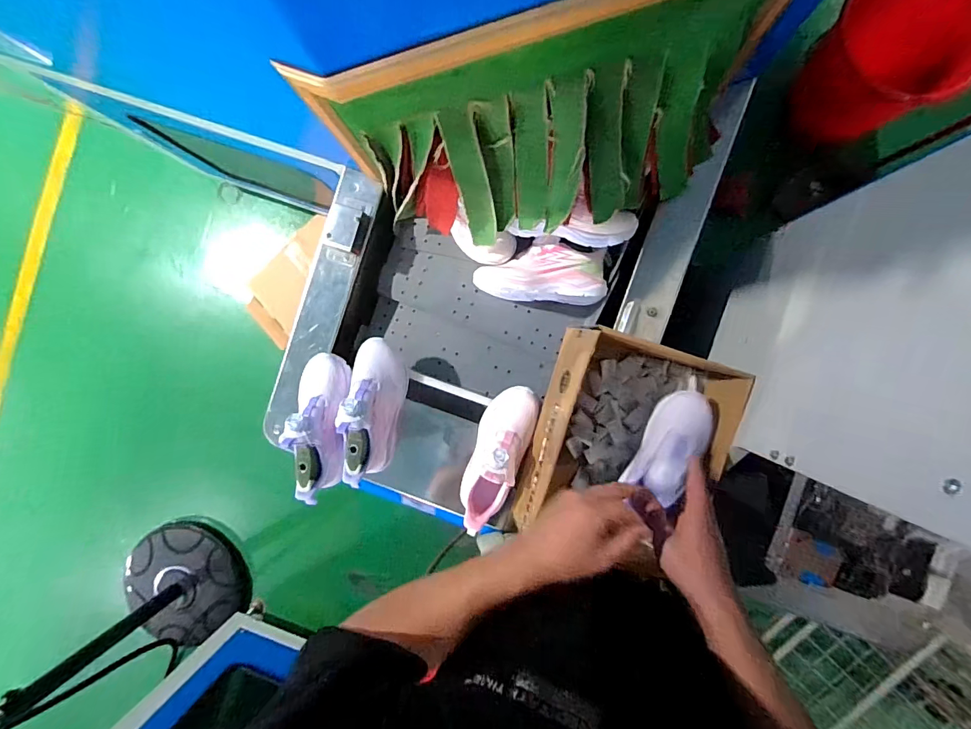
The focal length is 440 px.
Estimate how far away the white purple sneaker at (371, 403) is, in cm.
69.5
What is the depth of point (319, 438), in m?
0.65
